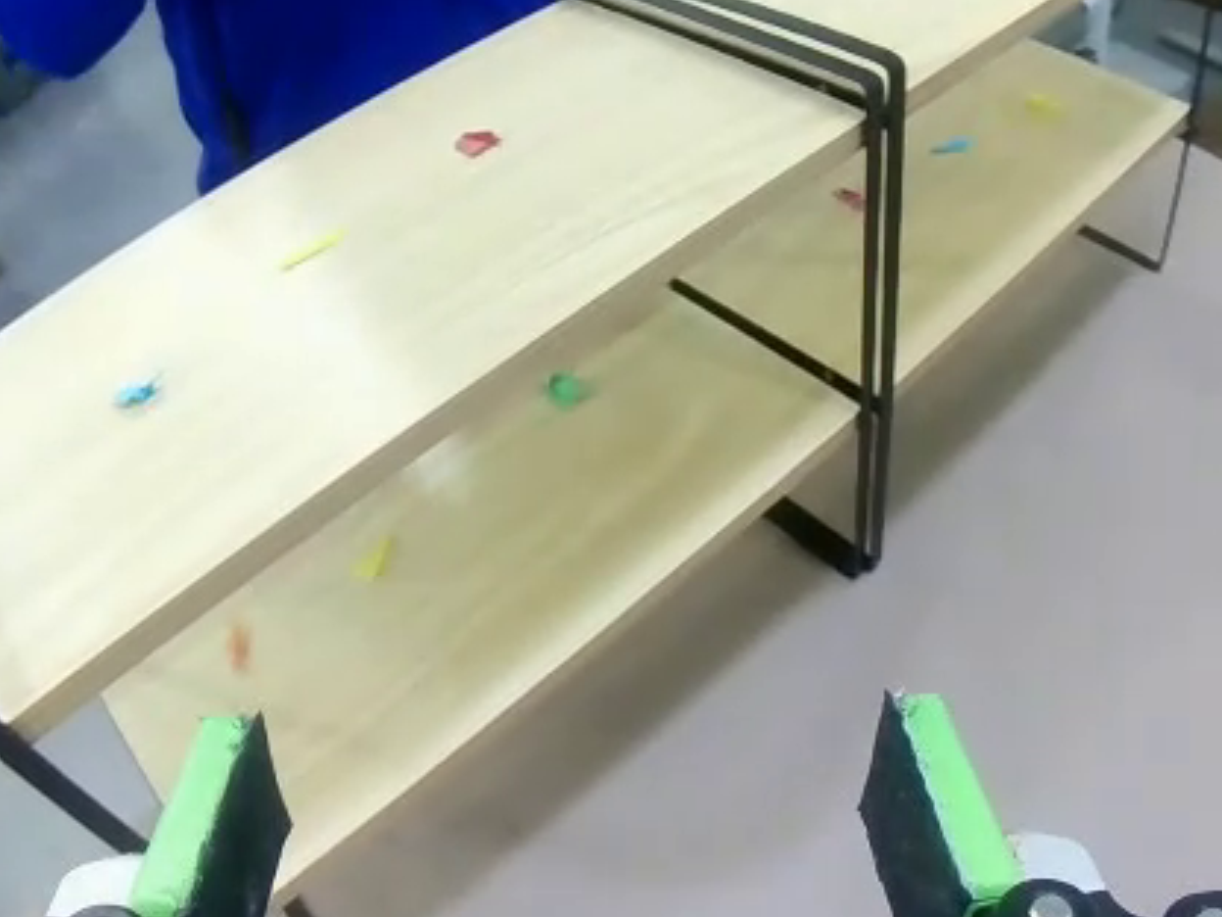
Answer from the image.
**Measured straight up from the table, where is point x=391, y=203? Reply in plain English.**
Its height is 0.341 metres.

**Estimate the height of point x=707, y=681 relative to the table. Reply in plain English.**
Its height is 0.000 metres.

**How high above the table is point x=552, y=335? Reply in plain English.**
It's 0.337 metres up.

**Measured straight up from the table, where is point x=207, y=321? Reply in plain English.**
Its height is 0.342 metres.

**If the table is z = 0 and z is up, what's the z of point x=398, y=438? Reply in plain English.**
Its height is 0.339 metres.

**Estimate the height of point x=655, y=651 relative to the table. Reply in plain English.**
It's 0.000 metres up.

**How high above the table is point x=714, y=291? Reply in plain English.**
It's 0.161 metres up.

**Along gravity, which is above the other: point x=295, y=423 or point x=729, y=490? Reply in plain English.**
It's point x=295, y=423.

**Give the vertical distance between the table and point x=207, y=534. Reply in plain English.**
It's 0.341 metres up.

